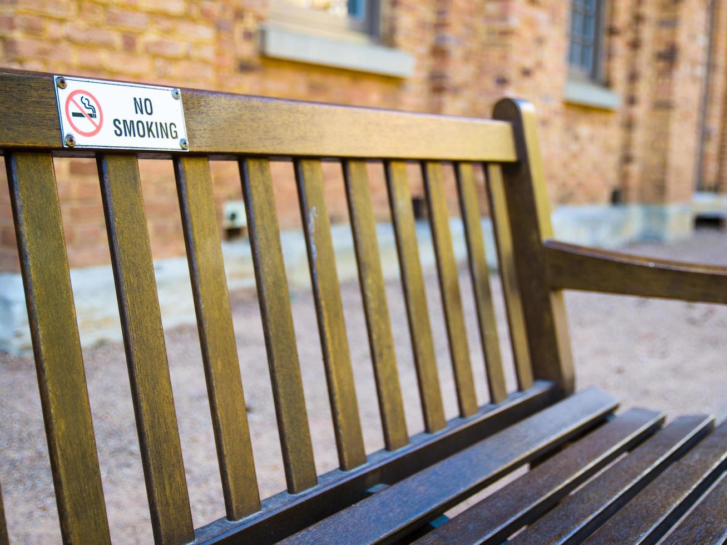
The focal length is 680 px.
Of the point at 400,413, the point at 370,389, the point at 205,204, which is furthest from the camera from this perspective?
the point at 370,389

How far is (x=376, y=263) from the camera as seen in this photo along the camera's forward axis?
128 cm

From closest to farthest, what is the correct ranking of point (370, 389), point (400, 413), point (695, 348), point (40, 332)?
point (40, 332) < point (400, 413) < point (370, 389) < point (695, 348)

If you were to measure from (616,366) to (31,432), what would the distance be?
8.50 ft

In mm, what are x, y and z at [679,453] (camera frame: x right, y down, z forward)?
(659, 377, 1403)

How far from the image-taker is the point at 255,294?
386cm

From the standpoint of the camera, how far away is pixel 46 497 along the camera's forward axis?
1847mm

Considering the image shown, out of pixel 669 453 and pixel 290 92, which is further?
pixel 290 92

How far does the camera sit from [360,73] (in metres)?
4.57

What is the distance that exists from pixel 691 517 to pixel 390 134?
0.84m

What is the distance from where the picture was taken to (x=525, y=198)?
64.1 inches

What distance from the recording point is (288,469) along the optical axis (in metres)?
1.11

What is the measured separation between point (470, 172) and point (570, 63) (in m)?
6.23

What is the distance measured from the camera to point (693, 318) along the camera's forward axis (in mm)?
4280

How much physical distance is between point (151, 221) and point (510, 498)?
7.93 feet

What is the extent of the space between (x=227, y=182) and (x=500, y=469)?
2.91 metres

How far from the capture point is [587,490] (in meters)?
1.21

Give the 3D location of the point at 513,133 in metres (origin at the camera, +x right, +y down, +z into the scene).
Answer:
(0.36, -0.33, 1.62)

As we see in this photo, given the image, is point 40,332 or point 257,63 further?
point 257,63

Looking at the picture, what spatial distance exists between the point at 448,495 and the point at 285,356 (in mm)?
355

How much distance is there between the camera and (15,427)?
2.17m

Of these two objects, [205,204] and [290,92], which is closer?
[205,204]

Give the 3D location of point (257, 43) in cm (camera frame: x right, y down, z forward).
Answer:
(-60, -130, 388)
